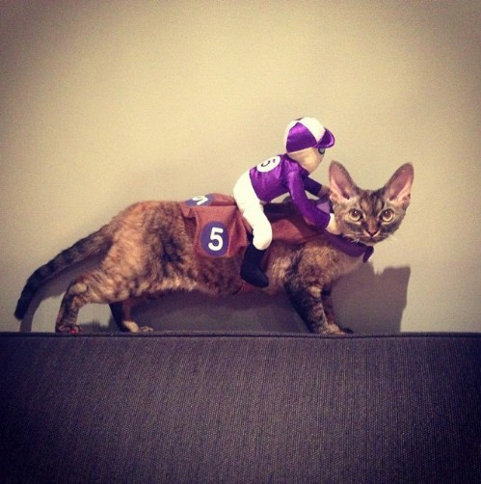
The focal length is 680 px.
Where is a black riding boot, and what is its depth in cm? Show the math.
Position in the image: (253, 267)
Edge pixels: (250, 245), (257, 286)
Size in the image = sqrt((257 - 250)^2 + (286 - 245)^2) = 42 px
Real size: about 6.0 cm
Distance from the camera = focal length * real size / size in the image = 680 * 6.0 / 42 = 97.1 cm
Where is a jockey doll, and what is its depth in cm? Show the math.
Position in the image: (281, 183)
Edge pixels: (243, 278), (316, 120)
Size in the image = sqrt((316 - 243)^2 + (278 - 120)^2) = 174 px
Real size: about 23.7 cm
Distance from the camera = focal length * real size / size in the image = 680 * 23.7 / 174 = 92.6 cm
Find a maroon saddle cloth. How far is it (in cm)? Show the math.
Position in the image: (236, 229)
Edge pixels: (182, 214), (371, 247)
Size in the image = sqrt((371 - 182)^2 + (247 - 214)^2) = 192 px
Real size: about 27.1 cm
Distance from the camera = focal length * real size / size in the image = 680 * 27.1 / 192 = 96.0 cm
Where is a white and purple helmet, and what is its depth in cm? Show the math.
Position in the image: (307, 135)
Edge pixels: (284, 136), (333, 134)
Size in the image = sqrt((333 - 284)^2 + (136 - 134)^2) = 49 px
Real size: about 6.3 cm
Distance from the camera = focal length * real size / size in the image = 680 * 6.3 / 49 = 87.4 cm
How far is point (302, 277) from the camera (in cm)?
98.1
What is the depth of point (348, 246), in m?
0.949
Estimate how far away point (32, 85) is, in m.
1.083
